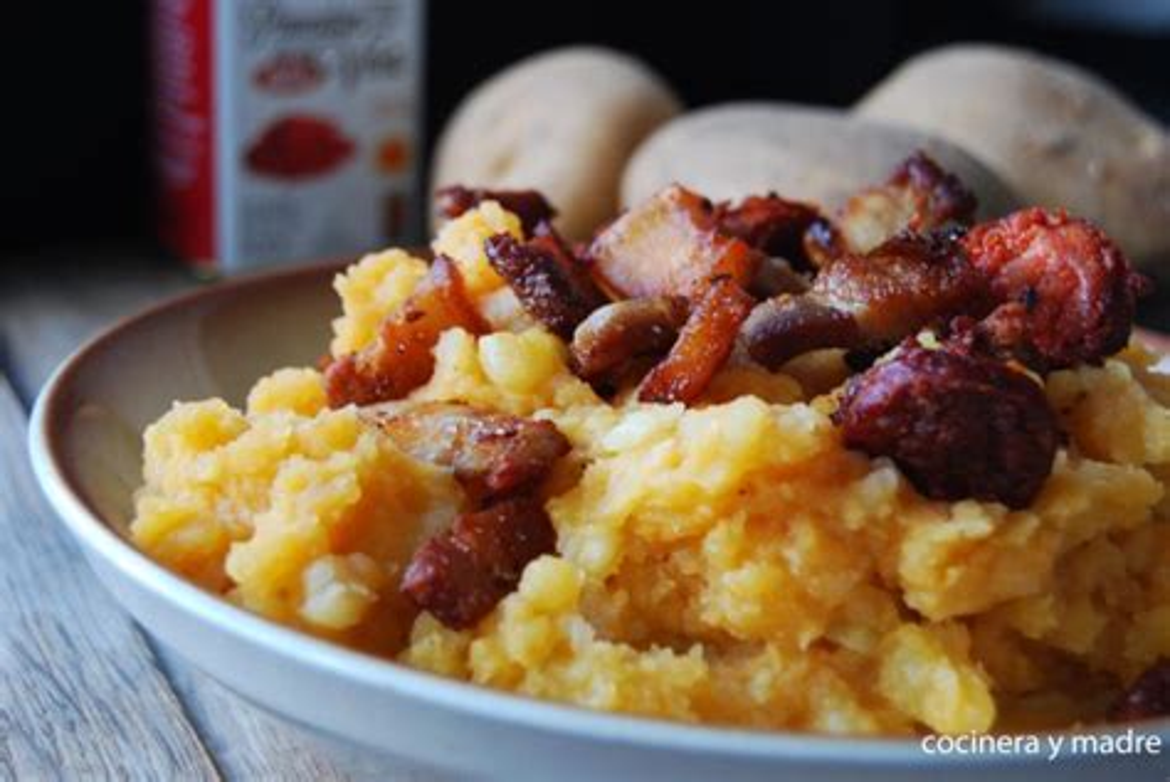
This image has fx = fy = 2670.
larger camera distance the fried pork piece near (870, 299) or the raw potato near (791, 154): the raw potato
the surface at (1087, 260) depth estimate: 40.3cm
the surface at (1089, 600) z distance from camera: 37.5cm
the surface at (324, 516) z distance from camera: 36.9cm
